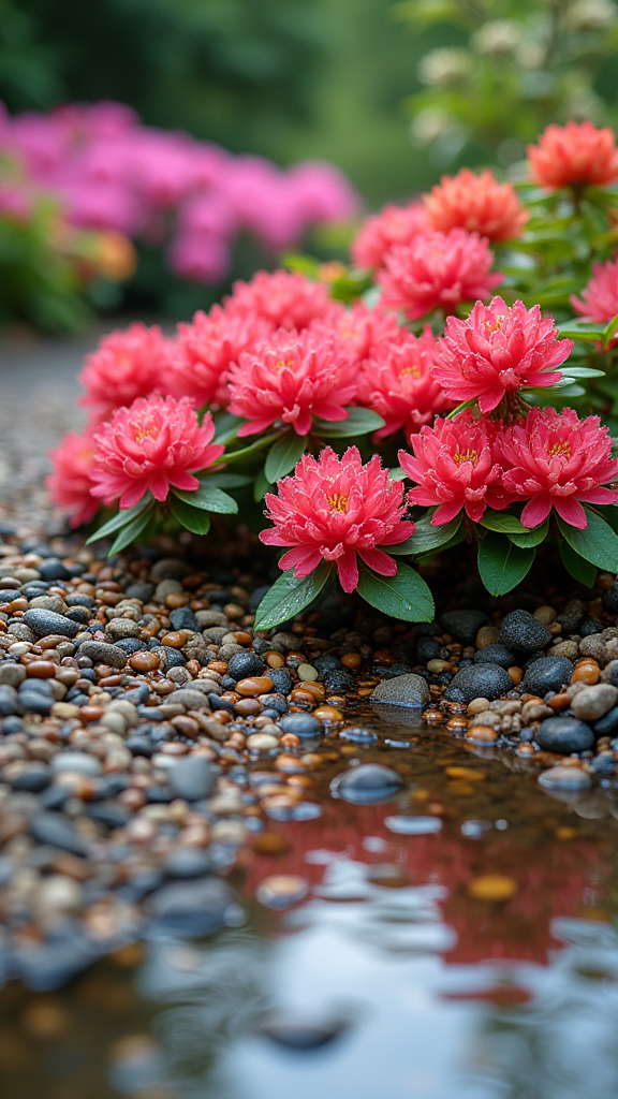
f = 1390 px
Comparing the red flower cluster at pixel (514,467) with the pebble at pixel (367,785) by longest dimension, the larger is the red flower cluster.
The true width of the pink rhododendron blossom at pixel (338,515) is 70 mm.
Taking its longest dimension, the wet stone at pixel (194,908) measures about 34 mm.
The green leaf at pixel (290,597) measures 18 mm across.
